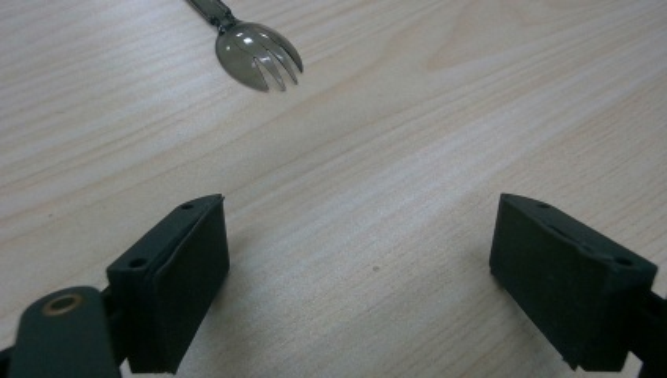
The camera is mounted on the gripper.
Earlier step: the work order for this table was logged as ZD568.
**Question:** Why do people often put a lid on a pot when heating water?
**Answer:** A lid traps heat, so the water boils faster.

**Question:** Tell me the distance between the camera and the point near [258, 54]. In inches, please. No need to be exact. Number only.
**Answer:** 6

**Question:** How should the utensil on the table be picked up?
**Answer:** Grip it gently by the handle so the thin tines don't get bent or snapped.

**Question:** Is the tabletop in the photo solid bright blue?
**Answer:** No, the tabletop is a pale wood-grain colour.

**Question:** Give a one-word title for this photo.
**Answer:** Gripper

**Question:** nearer the camera? the point at [159, 331] or the point at [178, 71]
**Answer:** point at [159, 331]

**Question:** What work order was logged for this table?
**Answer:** Work order ZD568

